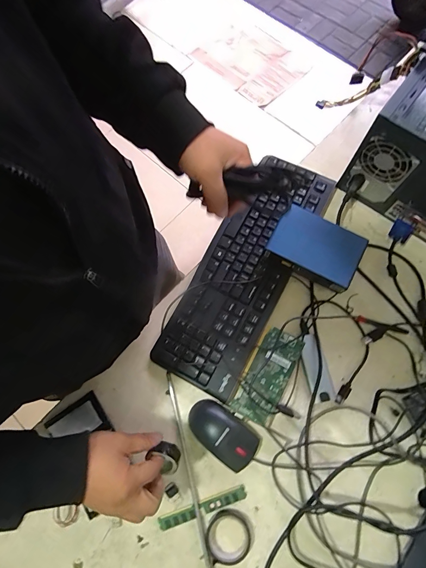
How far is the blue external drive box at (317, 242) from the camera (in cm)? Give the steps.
Endpoints: (275, 228), (357, 268)
Real size ≈ 15.3 cm
Apparent size = √((357 - 275)² + (268 - 228)²) = 91 px
Focal length ≈ 320 px
Distance = focal length × real size / apparent size = 320 × 15.3 / 91 = 53.8 cm
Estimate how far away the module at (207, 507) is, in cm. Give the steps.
Endpoints: (158, 526), (245, 490)
Real size ≈ 13.8 cm
Apparent size = √((245 - 158)² + (526 - 490)²) = 94 px
Distance = focal length × real size / apparent size = 320 × 13.8 / 94 = 47.0 cm
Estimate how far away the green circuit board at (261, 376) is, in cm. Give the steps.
Endpoints: (291, 335), (247, 419)
Real size ≈ 15.0 cm
Apparent size = √((291 - 247)² + (419 - 335)²) = 95 px
Distance = focal length × real size / apparent size = 320 × 15.0 / 95 = 50.5 cm
